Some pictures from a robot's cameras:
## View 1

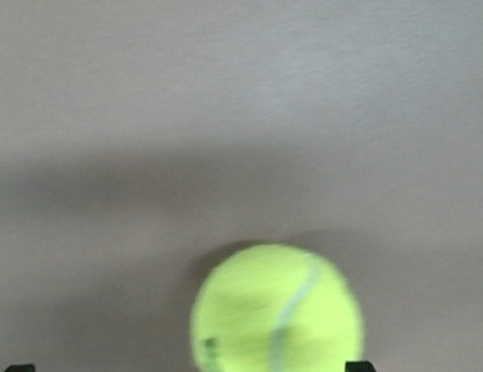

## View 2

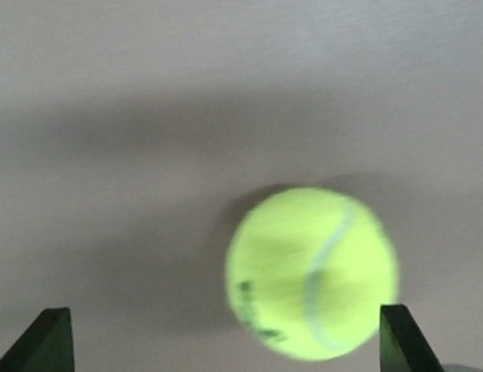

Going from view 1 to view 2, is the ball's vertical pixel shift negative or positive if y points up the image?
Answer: positive
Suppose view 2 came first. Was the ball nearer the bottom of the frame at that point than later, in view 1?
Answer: no
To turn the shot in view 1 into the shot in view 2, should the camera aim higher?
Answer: no
